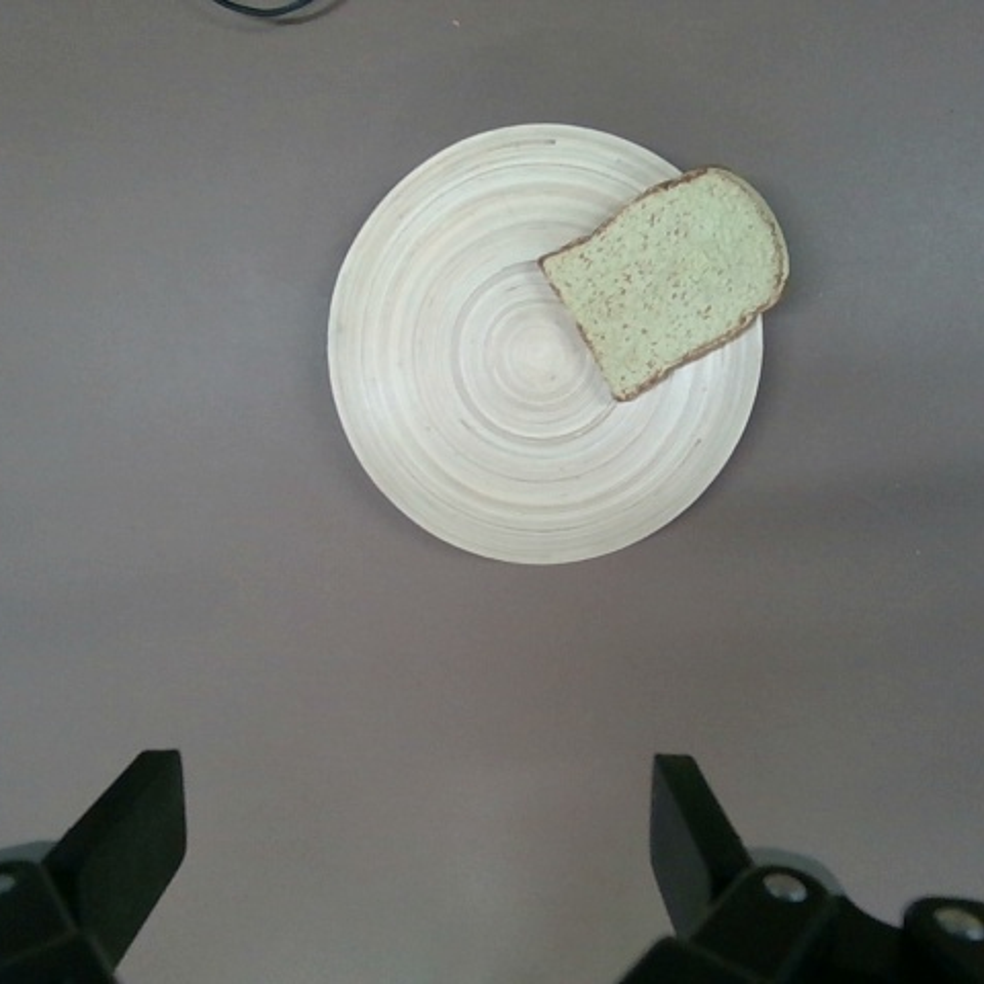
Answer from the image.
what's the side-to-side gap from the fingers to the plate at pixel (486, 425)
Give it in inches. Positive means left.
-1
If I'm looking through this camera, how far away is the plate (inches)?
23
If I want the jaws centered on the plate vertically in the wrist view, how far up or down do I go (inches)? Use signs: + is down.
-3
